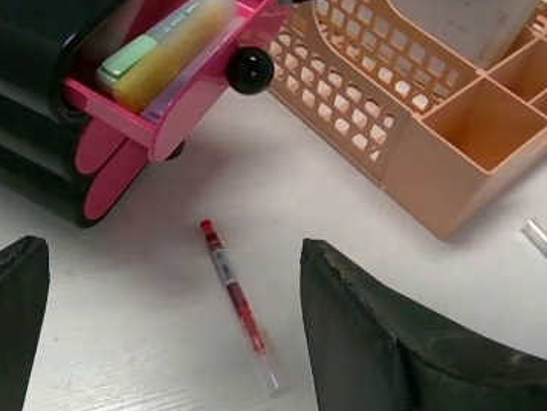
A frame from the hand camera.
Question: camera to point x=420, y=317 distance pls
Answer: Depth: 9.8 cm.

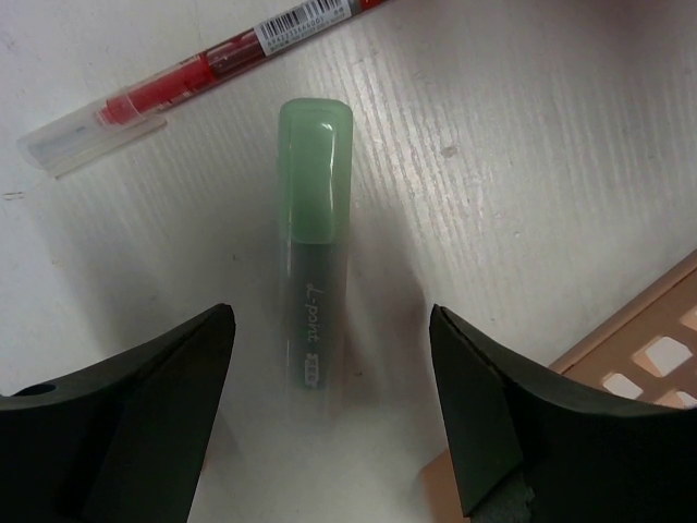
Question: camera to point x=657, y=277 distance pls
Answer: Depth: 16.4 cm.

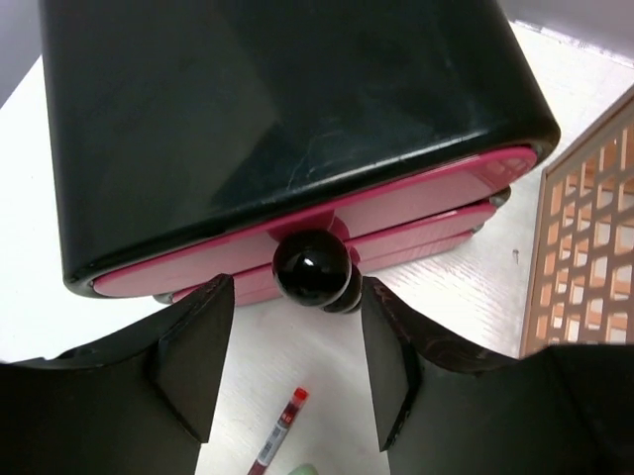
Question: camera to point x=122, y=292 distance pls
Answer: Depth: 16.6 cm.

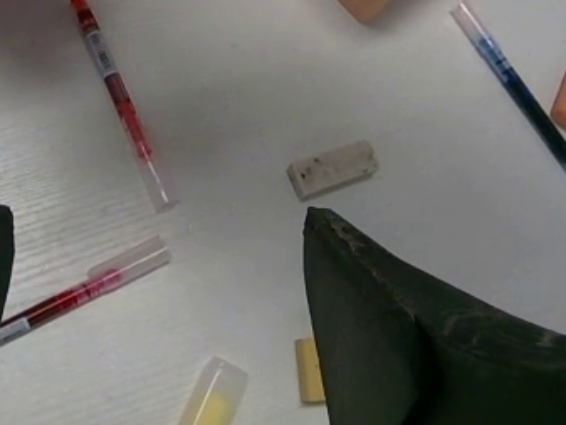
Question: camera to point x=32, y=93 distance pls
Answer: Depth: 35.9 cm.

